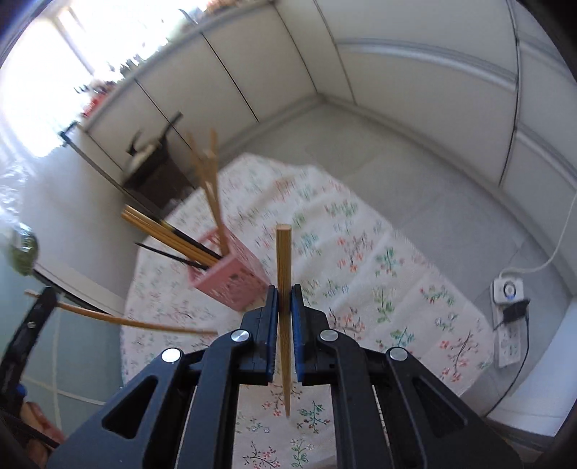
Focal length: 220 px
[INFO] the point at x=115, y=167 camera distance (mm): 956
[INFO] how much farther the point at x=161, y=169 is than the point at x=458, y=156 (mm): 386
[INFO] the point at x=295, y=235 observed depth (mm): 364
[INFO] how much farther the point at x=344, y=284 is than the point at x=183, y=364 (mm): 222
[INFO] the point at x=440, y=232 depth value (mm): 507
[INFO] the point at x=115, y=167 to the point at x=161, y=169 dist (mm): 411
